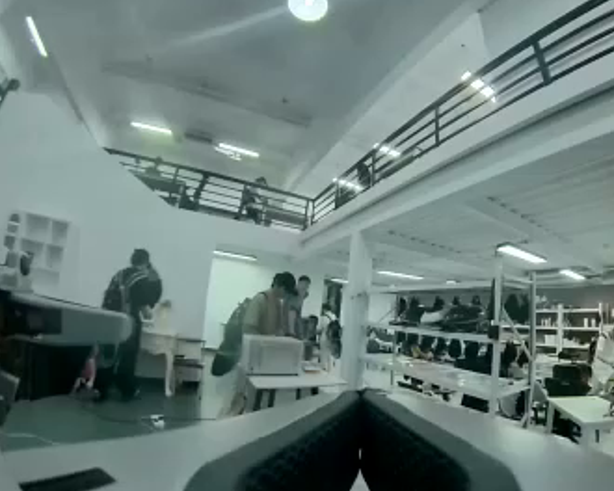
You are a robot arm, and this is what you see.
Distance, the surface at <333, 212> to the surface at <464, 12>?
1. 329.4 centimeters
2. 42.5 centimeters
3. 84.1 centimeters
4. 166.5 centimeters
1. 329.4 centimeters
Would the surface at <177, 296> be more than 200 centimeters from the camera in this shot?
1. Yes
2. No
1. Yes
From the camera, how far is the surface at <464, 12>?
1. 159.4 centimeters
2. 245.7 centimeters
2. 245.7 centimeters
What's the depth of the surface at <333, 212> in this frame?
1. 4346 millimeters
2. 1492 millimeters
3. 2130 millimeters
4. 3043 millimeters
1. 4346 millimeters
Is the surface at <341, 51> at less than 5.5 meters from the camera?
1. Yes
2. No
1. Yes
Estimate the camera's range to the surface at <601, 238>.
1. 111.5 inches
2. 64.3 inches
1. 111.5 inches
